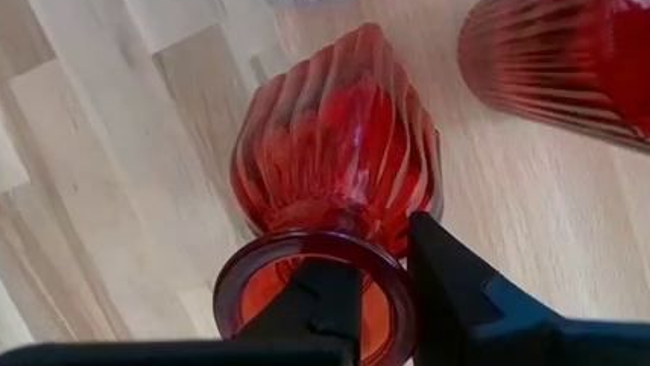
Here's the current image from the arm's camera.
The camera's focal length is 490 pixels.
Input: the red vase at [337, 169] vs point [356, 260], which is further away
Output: the red vase at [337, 169]
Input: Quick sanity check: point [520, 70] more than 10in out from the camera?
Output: no
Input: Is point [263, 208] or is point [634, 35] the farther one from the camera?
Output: point [263, 208]
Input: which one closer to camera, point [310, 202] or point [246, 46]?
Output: point [310, 202]
